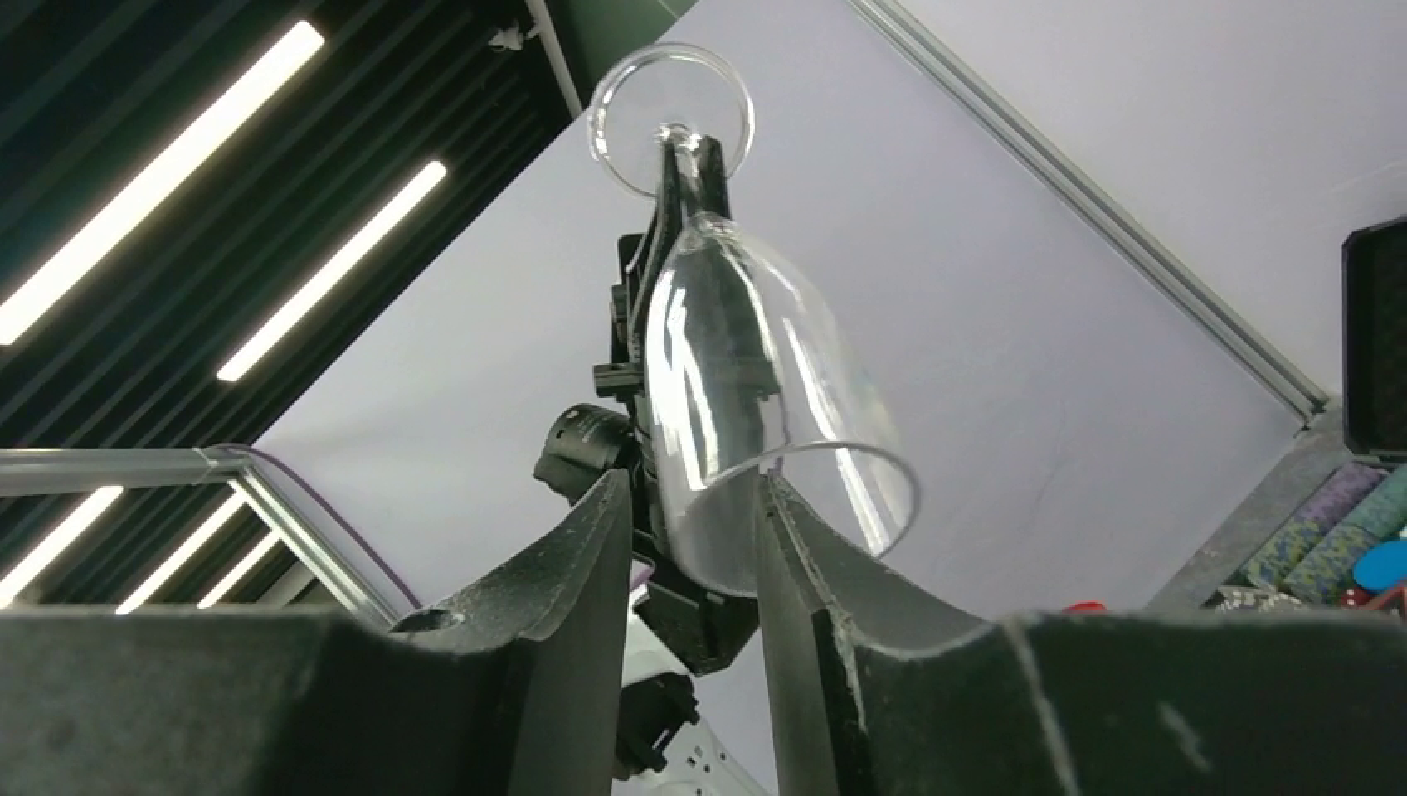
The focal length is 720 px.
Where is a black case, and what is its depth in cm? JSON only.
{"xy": [1374, 247], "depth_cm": 63.7}
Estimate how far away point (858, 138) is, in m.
0.94
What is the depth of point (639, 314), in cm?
28.4
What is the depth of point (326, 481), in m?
0.94
